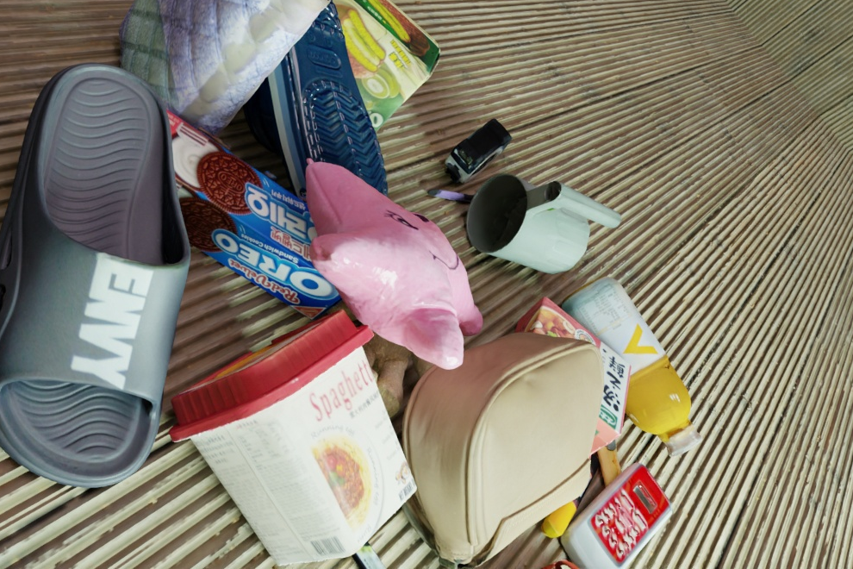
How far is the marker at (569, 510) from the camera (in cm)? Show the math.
Opposite edges: (599, 464), (546, 536)
True size across the view ≈ 7.9 cm
Size in the image = √((599 - 546)² + (536 - 464)²) = 89 px
Focal length ≈ 790 px
Distance from the camera = focal length · true size / size in the image = 790 · 7.9 / 89 = 70.1 cm
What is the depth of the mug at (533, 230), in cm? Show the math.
Opposite edges: (482, 185), (616, 227)
True size across the view ≈ 14.3 cm
Size in the image = √((616 - 482)² + (227 - 185)²) = 140 px
Distance from the camera = focal length · true size / size in the image = 790 · 14.3 / 140 = 80.7 cm
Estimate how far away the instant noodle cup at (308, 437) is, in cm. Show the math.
Opposite edges: (249, 353), (350, 557)
True size across the view ≈ 14.2 cm
Size in the image = √((350 - 249)² + (557 - 353)²) = 228 px
Distance from the camera = focal length · true size / size in the image = 790 · 14.2 / 228 = 49.2 cm
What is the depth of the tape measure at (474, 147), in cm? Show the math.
Opposite edges: (448, 175), (504, 126)
True size across the view ≈ 7.9 cm
Size in the image = √((504 - 448)² + (175 - 126)²) = 74 px
Distance from the camera = focal length · true size / size in the image = 790 · 7.9 / 74 = 84.3 cm
